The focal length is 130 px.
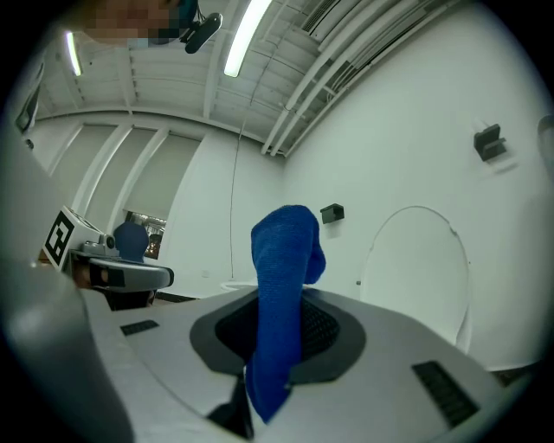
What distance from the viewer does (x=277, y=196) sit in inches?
84.17

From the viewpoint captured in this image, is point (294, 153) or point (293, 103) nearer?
point (293, 103)

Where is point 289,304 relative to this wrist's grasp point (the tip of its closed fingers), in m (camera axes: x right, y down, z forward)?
(0.013, -0.001, -0.031)

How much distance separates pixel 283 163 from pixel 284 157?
20.5 cm

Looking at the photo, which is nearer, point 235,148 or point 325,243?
point 325,243

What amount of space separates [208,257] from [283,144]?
7.652 feet

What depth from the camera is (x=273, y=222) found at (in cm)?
9.7

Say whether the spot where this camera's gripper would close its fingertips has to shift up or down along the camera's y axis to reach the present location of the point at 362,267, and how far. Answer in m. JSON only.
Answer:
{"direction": "down", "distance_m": 0.235}

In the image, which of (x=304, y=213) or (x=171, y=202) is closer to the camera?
(x=304, y=213)

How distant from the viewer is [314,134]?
160.9 cm

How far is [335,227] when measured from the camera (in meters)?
1.025

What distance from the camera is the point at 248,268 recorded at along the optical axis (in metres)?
1.657

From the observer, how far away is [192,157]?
177.2 cm

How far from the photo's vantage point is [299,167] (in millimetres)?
1843

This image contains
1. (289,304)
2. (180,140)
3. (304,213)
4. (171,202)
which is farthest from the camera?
(180,140)

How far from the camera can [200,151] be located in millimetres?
1731

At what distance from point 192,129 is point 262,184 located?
1.606 metres

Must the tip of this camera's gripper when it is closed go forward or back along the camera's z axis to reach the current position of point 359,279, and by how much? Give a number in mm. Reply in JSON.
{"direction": "forward", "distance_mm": 619}

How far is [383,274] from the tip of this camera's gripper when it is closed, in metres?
0.463

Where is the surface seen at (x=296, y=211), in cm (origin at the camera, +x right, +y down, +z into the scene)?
(1.2, -0.9, 9.7)

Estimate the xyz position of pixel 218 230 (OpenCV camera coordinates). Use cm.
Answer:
(-81.3, 10.1, 162.2)

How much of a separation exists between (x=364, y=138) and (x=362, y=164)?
0.819 feet

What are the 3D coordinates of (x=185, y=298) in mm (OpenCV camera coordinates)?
(-1111, 883, 1208)

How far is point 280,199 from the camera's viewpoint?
215.0cm

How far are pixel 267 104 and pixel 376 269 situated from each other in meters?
2.426

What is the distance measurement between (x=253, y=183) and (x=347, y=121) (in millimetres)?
1531

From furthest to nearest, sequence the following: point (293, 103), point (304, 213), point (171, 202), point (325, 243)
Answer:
point (171, 202) → point (293, 103) → point (325, 243) → point (304, 213)
